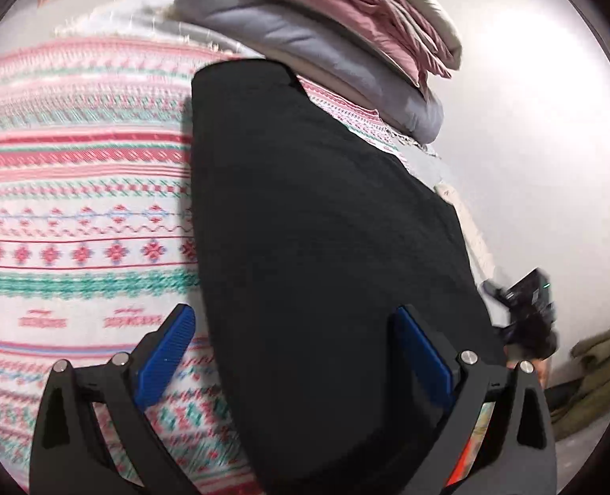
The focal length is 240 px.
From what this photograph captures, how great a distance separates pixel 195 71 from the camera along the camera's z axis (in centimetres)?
30.1

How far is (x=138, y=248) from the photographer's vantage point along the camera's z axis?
0.507 feet

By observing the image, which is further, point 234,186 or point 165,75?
point 165,75

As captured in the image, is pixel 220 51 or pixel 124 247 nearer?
pixel 124 247

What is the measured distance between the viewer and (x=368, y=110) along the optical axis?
63.8cm

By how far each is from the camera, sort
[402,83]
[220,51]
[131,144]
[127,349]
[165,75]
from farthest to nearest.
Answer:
1. [402,83]
2. [220,51]
3. [165,75]
4. [131,144]
5. [127,349]

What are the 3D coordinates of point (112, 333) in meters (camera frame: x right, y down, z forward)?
(-0.131, 0.060, 0.121)

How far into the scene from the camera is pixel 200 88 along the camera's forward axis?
208mm

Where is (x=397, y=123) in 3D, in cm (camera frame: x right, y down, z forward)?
(31.7, -41.4, 70.4)

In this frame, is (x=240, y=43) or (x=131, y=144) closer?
(x=131, y=144)

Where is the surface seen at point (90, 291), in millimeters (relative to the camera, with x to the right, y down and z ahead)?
(-151, 32, 121)

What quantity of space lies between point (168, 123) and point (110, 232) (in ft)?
0.489

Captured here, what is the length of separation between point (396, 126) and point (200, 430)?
2.929ft

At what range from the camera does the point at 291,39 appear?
1.383 feet

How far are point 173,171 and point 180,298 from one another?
0.121 m

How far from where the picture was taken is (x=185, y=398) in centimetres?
12.7

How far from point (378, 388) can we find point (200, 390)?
4.56 inches

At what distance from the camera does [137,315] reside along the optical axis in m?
0.137

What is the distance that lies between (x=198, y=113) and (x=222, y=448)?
28.2 cm

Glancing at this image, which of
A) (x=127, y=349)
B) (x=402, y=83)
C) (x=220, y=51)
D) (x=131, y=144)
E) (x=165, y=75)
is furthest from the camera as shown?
(x=402, y=83)

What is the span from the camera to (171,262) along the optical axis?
167 mm

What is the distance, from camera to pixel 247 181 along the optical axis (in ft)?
0.486

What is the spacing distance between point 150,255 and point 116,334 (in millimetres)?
66
